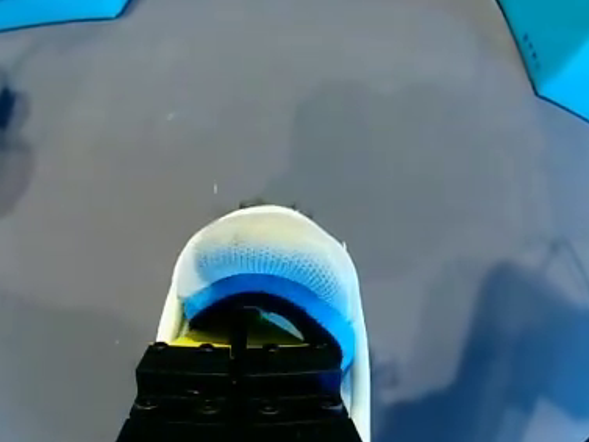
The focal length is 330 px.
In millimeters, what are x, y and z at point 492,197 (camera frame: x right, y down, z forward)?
(150, -13, 214)

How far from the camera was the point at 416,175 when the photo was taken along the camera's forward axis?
0.688 ft

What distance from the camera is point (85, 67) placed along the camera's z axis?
0.204m

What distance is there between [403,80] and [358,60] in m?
0.039

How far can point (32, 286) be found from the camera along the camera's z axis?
163 millimetres

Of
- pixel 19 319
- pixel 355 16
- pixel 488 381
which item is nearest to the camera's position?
pixel 19 319

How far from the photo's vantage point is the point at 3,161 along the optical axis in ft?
0.586

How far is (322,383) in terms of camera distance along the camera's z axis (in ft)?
0.231

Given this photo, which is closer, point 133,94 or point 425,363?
point 425,363

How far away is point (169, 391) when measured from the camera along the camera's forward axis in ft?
0.228

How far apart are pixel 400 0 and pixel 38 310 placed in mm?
397

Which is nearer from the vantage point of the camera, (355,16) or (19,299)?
(19,299)

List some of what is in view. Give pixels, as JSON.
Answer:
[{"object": "shoe", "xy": [266, 253]}]

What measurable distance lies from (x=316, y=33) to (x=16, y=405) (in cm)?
36.4

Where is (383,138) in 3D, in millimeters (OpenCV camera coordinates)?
(62, -55, 214)

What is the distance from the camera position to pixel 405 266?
7.67 inches

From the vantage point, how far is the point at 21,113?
189 millimetres

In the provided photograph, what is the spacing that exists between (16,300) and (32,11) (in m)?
0.271
